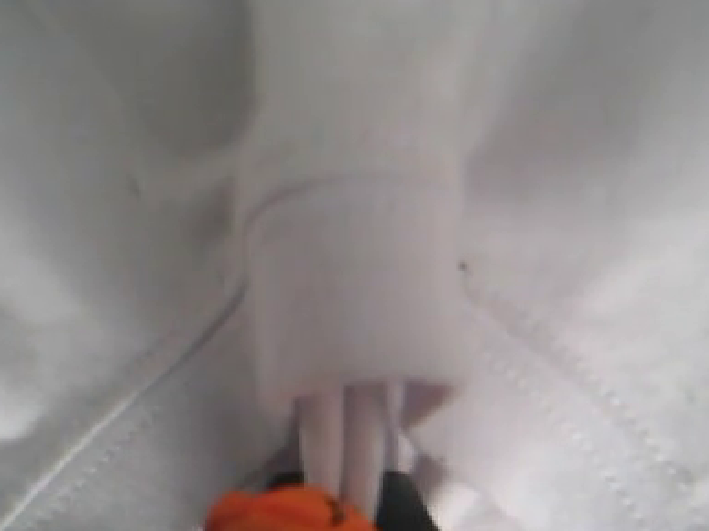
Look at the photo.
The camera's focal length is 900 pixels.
Check: the spot at pixel (15, 370) nearer than 20 cm to camera? Reply YES or NO.
YES
So how far away from us is the spot at pixel (110, 149) in this picture in cm?
Approx. 11.2 cm
Using depth, how far is the spot at pixel (482, 81) from the spot at pixel (200, 227) in cm?
Approx. 4.0 cm
The spot at pixel (160, 400) — depth in cm?
Approx. 11.6 cm
